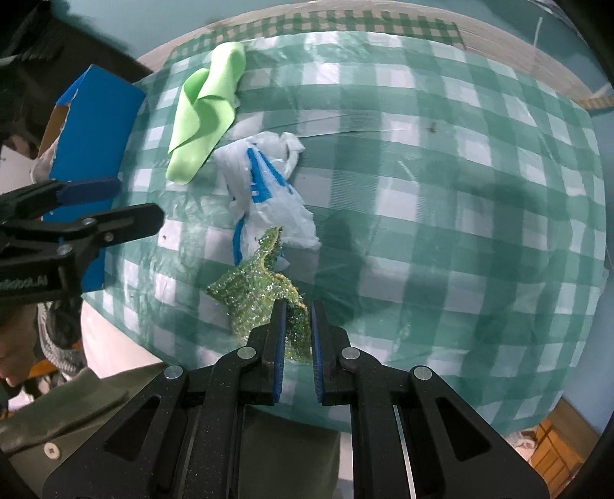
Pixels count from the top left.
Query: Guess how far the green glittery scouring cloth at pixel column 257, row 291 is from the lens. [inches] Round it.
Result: 5 in
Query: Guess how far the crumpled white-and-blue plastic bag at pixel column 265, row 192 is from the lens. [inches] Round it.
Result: 6 in
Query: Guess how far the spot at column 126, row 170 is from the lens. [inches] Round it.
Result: 10 in
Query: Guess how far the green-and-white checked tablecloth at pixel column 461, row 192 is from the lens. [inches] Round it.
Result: 6 in
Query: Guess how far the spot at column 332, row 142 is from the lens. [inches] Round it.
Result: 7 in
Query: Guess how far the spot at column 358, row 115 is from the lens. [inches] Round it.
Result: 7 in
